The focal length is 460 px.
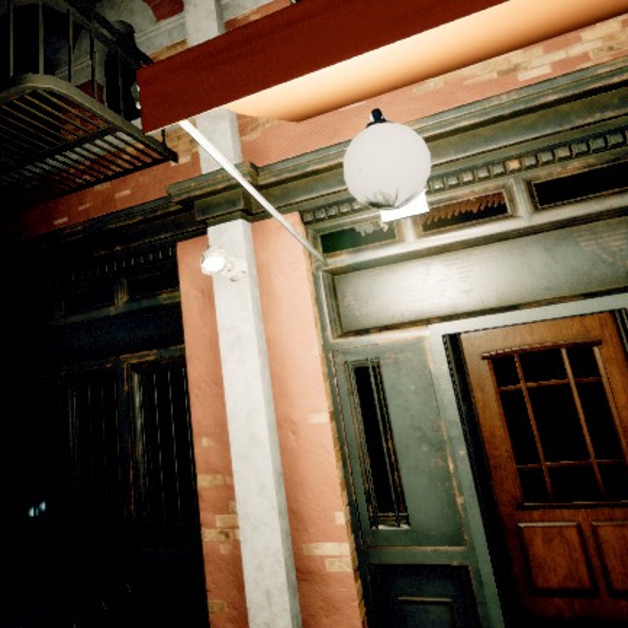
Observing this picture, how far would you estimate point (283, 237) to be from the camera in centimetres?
338

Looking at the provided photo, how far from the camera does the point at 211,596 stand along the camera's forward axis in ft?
11.2

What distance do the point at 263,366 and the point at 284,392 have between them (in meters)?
0.24

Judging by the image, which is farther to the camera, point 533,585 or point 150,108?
point 533,585

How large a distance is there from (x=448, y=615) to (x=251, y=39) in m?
3.35

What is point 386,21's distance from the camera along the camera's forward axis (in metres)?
1.20

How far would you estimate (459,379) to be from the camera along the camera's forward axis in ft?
13.3

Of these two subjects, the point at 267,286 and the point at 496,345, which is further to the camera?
the point at 496,345

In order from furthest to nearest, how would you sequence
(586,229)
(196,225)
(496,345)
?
(496,345) > (196,225) > (586,229)

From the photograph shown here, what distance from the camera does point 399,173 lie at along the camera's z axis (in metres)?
1.52

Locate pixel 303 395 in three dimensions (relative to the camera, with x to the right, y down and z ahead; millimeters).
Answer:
(-84, 536, 3281)

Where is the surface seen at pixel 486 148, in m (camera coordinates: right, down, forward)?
(1.09, -1.06, 2.94)

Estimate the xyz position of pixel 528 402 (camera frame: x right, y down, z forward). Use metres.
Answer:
(1.72, 0.69, 4.05)

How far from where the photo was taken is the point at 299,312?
10.9ft

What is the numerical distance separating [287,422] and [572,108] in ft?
8.83

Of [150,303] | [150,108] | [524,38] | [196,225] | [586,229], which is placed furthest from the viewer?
[150,303]

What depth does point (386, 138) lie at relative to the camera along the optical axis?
4.97ft

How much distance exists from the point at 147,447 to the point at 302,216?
2.29 metres

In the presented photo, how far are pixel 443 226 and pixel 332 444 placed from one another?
1.64 meters

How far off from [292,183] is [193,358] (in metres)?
1.53

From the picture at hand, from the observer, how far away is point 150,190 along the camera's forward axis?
378cm

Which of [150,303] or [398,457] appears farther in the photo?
[150,303]

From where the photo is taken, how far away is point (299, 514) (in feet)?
10.7
